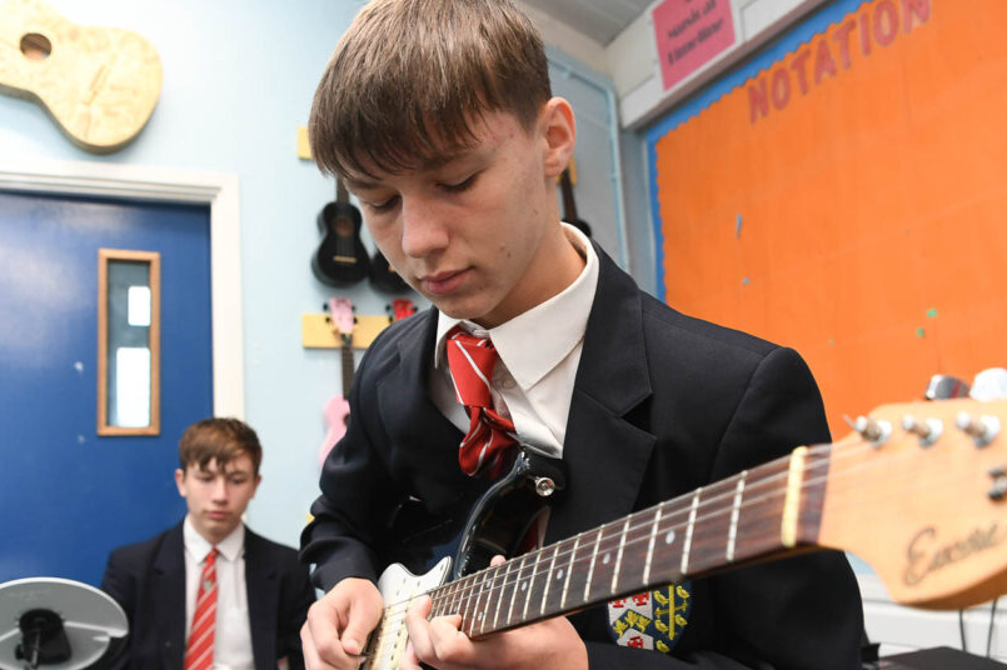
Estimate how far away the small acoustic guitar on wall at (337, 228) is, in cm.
271.7
